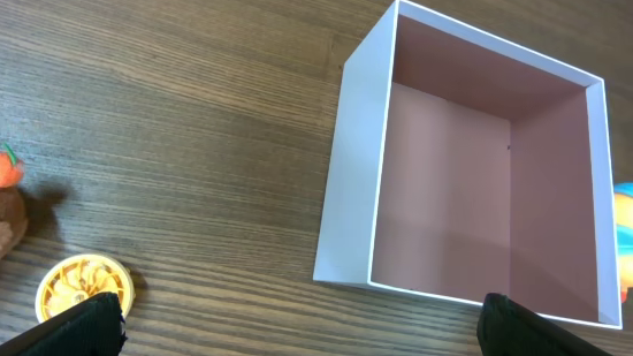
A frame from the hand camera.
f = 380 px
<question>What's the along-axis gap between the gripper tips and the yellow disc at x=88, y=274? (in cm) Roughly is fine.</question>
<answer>10 cm</answer>
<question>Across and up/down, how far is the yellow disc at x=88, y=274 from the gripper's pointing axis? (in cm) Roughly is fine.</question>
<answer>Left: 13 cm / down: 8 cm</answer>
